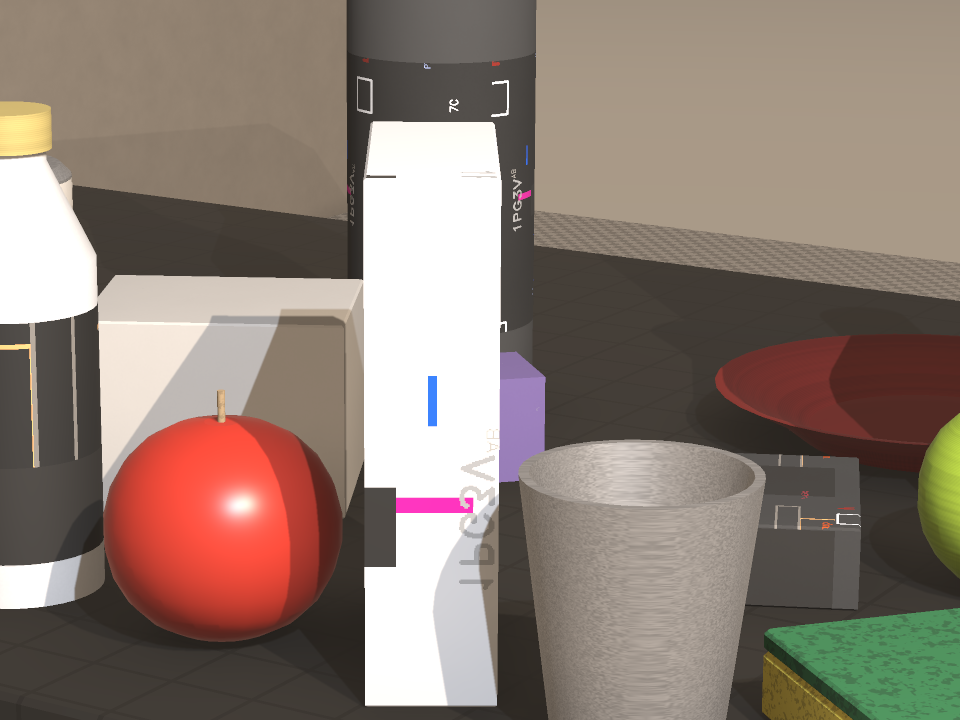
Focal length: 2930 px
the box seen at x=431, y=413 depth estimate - 858 mm
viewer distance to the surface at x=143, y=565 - 908 mm
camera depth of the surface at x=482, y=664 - 877 mm
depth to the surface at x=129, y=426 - 1060 mm
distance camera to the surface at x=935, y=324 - 1366 mm
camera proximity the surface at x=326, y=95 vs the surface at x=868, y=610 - the surface at x=868, y=610
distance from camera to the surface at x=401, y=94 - 1145 mm
